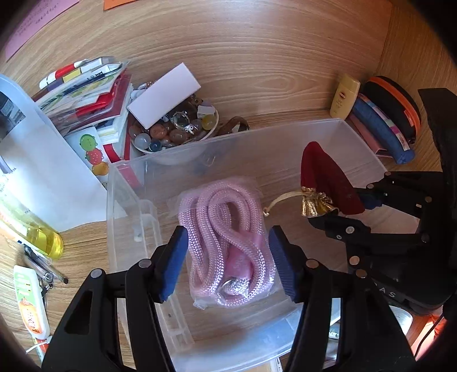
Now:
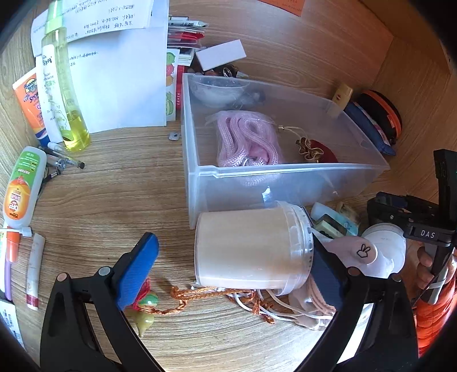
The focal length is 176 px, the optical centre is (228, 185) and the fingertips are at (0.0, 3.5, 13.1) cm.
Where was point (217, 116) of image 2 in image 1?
[180, 203]
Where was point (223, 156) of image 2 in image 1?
[194, 280]
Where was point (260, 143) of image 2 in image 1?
[240, 247]
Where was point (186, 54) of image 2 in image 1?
[108, 126]
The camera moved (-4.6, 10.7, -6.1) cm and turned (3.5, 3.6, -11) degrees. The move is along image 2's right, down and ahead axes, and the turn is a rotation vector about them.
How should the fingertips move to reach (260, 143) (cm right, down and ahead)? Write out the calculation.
Match in image 1: (240, 247)
Lens distortion: small
Corrected for the turn = (240, 247) rotated by (-3.5, -3.6, 11) degrees = (216, 259)
Disparity in y = 259 − 143 = 116 px
Pixels from centre = 259 − 185 = 74 px
Depth = (focal length × move down − pixels from centre × move ahead) / disparity = (176 × 10.7 − 74 × (-6.1)) / 116 = (1883.2 − (-451.4)) / 116 = 2334.6 / 116 = 20.1 cm
Right of the camera = (x − centre x) × depth / focal length = (260 − 228) × 20.1 / 176 = 3.7 cm
Down from the camera = (y − centre y) × depth / focal length = (143 − 185) × 20.1 / 176 = -4.8 cm
From the fingertips = (right, down, depth) − fingertips = (3.7, -4.8, 20.1) − (0.0, 3.5, 13.1) = (3.7, -8.3, 7.0) cm
Between the fingers? no
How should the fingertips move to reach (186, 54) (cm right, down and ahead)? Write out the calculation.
Match in image 1: (108, 126)
Lens distortion: too large to triangulate
Estimated depth ≈ 17.7 cm
Right of the camera ≈ -5.5 cm
Down from the camera ≈ -17.0 cm
From the fingertips = (right, down, depth) − fingertips = (-5.5, -17.0, 17.7) − (0.0, 3.5, 13.1) = (-5.5, -20.5, 4.6) cm
Between the fingers? no
